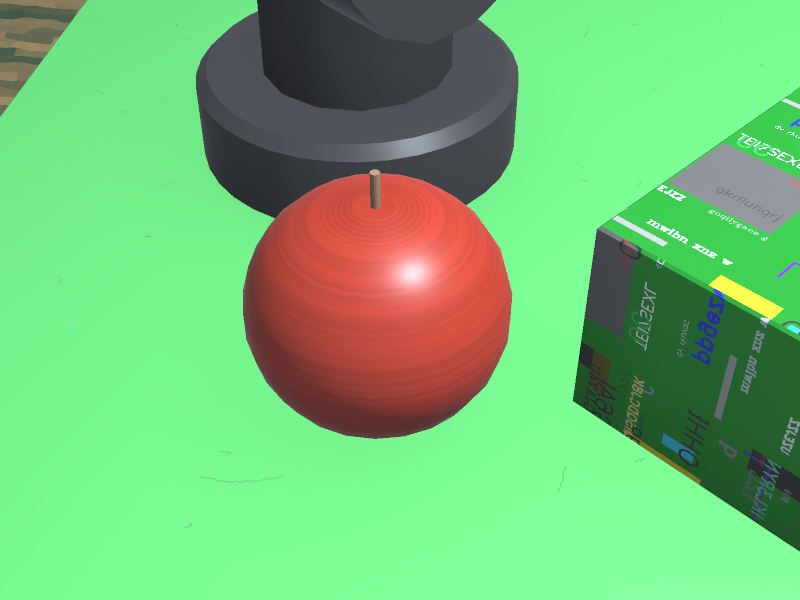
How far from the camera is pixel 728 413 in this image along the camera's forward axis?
27.9 cm

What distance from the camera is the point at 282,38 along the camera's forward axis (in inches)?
14.37

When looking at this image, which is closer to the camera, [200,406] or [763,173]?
[763,173]

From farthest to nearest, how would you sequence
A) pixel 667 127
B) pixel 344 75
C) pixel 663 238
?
1. pixel 667 127
2. pixel 344 75
3. pixel 663 238

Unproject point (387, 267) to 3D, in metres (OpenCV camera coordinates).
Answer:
(-0.003, -0.008, 0.272)

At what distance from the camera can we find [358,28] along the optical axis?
0.352 m

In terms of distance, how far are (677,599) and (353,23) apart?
191 millimetres

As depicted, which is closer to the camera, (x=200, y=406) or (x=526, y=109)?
(x=200, y=406)

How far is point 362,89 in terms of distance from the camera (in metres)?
0.367

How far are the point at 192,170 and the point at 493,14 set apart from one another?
0.529 feet

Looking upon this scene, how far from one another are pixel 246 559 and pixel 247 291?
67 mm

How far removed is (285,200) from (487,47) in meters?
0.092

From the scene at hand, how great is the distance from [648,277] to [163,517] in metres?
0.136

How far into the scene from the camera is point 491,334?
28.6 cm

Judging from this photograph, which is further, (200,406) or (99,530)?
(200,406)

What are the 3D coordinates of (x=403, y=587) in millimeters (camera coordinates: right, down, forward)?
(1, 69, 278)

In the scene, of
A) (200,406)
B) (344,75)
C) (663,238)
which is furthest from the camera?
(344,75)

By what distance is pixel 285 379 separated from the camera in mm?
285

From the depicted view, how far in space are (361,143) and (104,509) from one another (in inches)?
5.35

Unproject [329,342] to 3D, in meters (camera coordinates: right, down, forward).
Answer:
(-0.017, 0.010, 0.273)

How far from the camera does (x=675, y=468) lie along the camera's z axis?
0.304 m

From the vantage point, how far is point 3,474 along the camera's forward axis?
30.4 centimetres

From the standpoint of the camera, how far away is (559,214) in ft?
1.273
